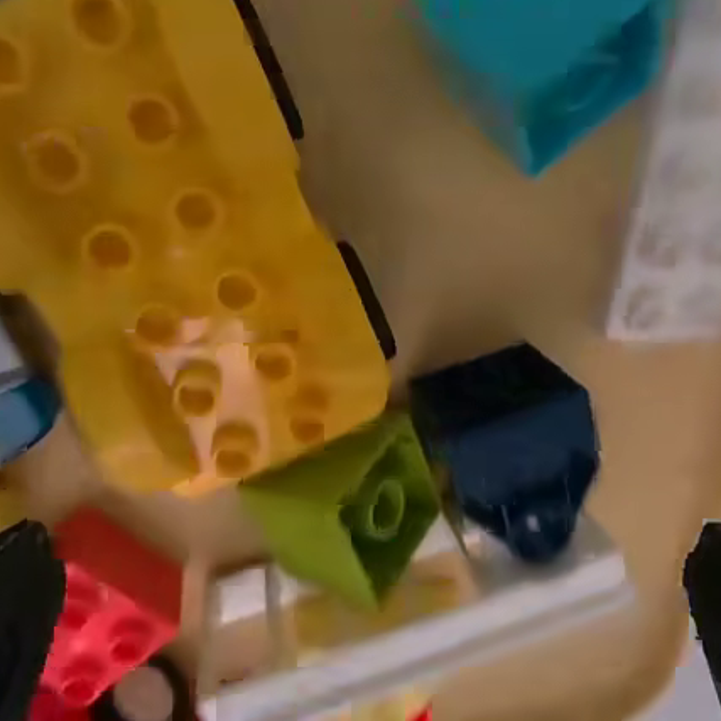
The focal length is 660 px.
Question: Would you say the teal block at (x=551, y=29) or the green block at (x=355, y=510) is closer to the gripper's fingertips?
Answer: green block

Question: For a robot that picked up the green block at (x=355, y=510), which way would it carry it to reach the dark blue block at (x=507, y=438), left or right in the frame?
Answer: right

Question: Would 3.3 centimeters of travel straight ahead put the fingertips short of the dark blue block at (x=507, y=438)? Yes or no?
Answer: Yes

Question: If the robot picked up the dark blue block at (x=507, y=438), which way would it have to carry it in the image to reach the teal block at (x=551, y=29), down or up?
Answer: up

